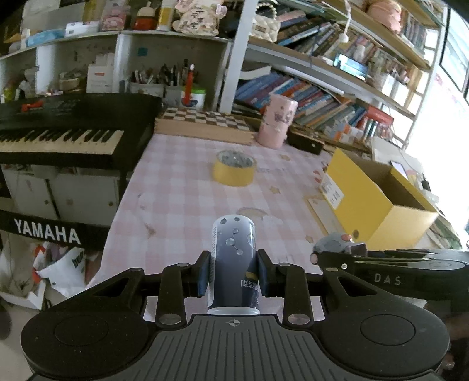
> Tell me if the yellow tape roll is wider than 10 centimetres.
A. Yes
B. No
B.
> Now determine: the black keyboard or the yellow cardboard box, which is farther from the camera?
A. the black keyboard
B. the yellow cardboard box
A.
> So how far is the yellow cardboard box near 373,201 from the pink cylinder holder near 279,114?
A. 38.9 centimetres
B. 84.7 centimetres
A.
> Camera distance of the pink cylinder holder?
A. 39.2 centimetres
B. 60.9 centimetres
B.
